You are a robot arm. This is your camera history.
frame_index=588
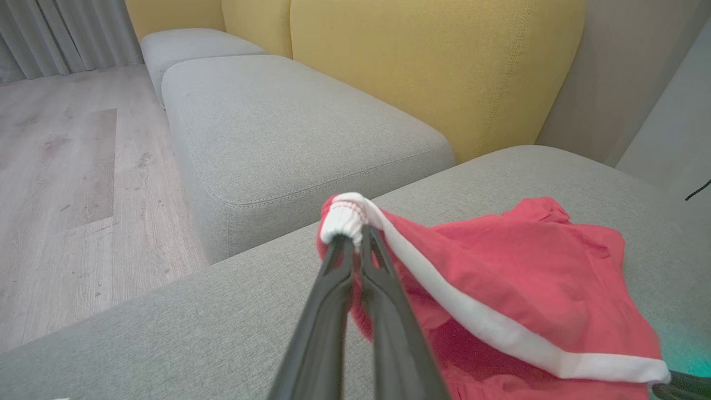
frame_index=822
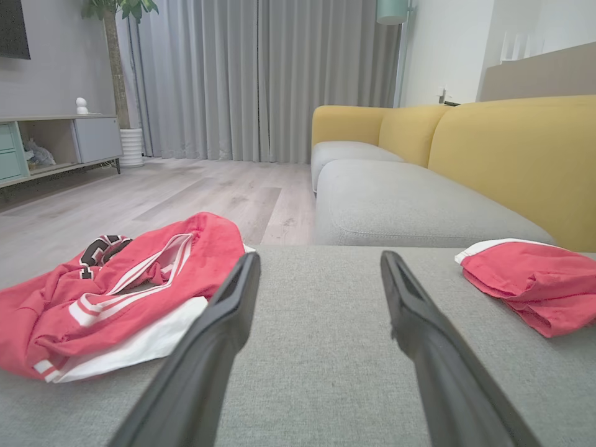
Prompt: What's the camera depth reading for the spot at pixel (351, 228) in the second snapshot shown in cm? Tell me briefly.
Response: 68.6 centimetres.

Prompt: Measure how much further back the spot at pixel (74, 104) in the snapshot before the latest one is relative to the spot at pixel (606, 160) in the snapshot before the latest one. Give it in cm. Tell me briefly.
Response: by 95.0 centimetres

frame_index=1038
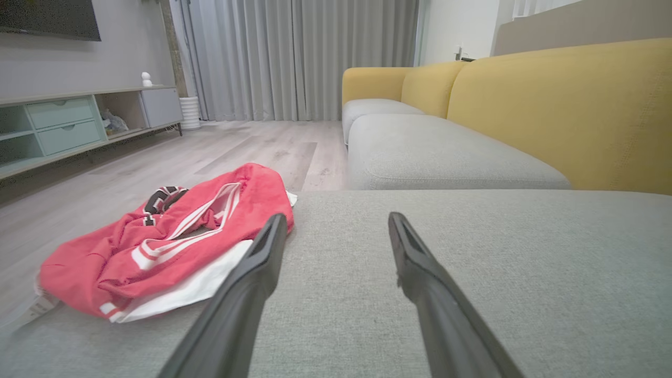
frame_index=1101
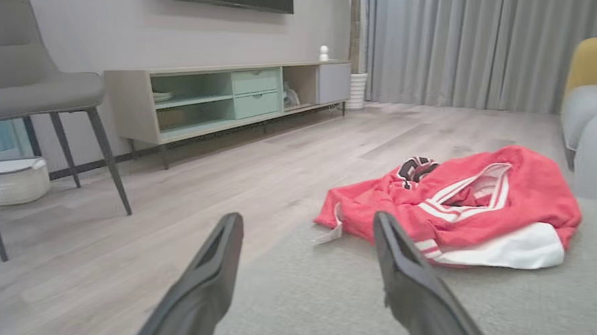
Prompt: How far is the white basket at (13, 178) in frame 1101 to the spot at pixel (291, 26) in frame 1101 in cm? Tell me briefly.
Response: Around 229.1 centimetres.

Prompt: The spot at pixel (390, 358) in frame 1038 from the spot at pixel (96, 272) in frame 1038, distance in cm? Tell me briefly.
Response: Just about 25.7 centimetres.

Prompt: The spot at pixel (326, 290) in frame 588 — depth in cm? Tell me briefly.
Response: Maybe 7.5 centimetres.

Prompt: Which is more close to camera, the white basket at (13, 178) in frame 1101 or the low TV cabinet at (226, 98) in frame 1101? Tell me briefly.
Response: The white basket, it seems.

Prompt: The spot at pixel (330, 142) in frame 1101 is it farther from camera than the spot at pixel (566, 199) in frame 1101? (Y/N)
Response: Y

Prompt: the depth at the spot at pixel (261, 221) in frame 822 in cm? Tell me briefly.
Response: 171.3 centimetres, roughly.

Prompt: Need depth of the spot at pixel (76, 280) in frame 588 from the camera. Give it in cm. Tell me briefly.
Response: Depth: 68.8 centimetres.

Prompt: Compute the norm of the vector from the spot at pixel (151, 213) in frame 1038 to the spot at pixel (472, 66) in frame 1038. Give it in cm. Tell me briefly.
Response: I'd say 157.1 centimetres.

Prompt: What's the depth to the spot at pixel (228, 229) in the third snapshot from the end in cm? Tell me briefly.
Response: The depth is 39.2 centimetres.

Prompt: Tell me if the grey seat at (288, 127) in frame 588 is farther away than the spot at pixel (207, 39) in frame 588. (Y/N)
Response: N

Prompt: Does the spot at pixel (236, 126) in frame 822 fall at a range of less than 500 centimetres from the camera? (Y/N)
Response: Y

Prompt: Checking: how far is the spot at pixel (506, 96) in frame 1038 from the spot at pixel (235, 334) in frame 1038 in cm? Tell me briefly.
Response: Roughly 127.1 centimetres in a straight line.

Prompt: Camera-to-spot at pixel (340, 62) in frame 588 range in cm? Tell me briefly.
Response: Around 102.2 centimetres.

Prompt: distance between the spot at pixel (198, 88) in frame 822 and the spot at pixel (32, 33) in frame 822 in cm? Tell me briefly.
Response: Roughly 155.9 centimetres.

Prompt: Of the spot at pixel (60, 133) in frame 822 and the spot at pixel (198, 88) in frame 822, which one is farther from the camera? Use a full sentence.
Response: The farther one is the spot at pixel (198, 88) in frame 822.

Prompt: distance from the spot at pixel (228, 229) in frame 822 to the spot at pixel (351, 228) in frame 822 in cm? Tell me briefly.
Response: Around 36.2 centimetres, point to point.

